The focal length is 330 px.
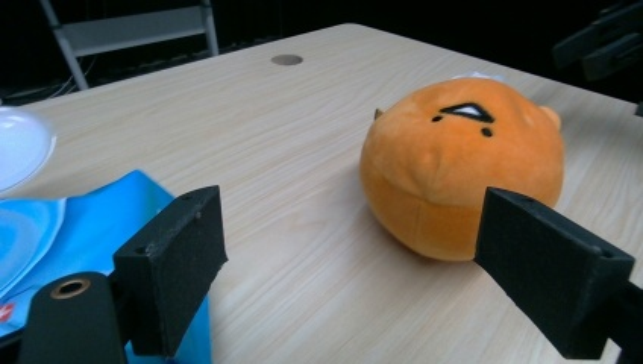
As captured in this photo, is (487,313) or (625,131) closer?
(487,313)

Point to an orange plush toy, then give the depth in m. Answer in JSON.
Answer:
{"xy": [461, 160], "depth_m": 0.164}

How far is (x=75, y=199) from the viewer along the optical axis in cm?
16.6

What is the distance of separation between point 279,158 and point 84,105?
0.256m

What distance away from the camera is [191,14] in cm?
185.5

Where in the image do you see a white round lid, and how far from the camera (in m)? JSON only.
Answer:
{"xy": [20, 147], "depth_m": 0.185}

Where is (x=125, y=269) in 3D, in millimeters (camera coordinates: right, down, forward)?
(-38, 17, 63)

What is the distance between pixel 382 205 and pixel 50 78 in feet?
7.236

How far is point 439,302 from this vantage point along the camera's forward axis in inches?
8.06

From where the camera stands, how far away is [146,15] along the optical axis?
1721 mm

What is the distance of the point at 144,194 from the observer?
0.586 feet

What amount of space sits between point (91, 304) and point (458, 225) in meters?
0.162

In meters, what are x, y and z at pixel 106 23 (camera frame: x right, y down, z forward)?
(-1.063, -0.787, 1.618)

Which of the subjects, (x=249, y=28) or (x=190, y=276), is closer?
(x=190, y=276)

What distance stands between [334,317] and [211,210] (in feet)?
0.440

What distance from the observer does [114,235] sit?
150mm

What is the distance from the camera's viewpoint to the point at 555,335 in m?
0.072

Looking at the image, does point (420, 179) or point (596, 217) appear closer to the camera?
point (420, 179)

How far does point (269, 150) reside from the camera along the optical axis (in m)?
0.323
